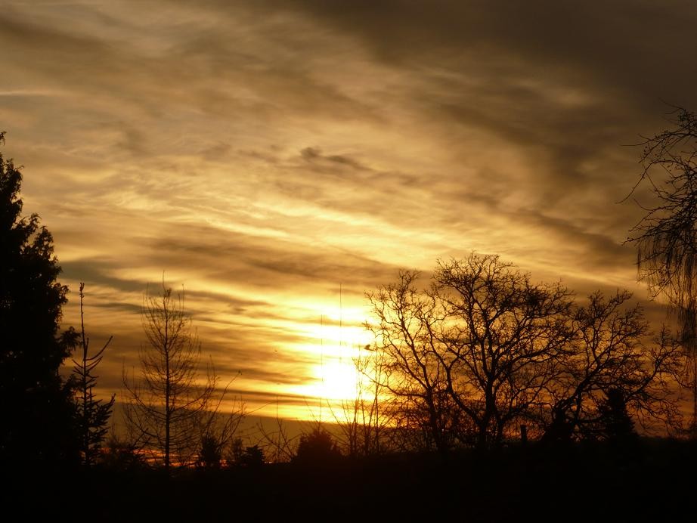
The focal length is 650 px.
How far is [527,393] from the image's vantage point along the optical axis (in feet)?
120

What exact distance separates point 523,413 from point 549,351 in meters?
3.86

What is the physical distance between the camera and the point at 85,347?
22516mm

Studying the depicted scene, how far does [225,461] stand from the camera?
15180mm

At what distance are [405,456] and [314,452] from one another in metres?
3.78

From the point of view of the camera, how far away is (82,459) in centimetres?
1528

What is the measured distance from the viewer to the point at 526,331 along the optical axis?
3697cm

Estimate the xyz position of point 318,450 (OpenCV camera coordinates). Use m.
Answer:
(-0.66, 4.18, 14.38)

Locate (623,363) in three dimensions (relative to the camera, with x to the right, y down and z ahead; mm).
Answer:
(15420, 5706, 36562)

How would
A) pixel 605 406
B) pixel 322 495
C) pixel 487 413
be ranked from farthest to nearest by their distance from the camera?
pixel 487 413, pixel 605 406, pixel 322 495

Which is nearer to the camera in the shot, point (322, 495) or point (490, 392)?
point (322, 495)

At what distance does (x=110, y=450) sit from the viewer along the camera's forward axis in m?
16.8

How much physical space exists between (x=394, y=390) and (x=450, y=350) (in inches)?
154

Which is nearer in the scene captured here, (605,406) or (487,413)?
(605,406)

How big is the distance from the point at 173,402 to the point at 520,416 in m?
19.8

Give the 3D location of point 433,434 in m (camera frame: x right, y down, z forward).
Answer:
(4.12, 8.36, 31.55)

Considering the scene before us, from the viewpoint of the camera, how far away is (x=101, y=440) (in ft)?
62.7

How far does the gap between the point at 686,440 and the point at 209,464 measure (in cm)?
1071

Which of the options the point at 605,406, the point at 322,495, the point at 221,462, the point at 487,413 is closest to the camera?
the point at 322,495

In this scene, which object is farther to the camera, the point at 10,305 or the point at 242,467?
the point at 10,305

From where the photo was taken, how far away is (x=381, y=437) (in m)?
33.3

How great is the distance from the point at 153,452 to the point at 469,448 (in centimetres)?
988

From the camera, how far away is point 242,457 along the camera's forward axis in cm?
1508
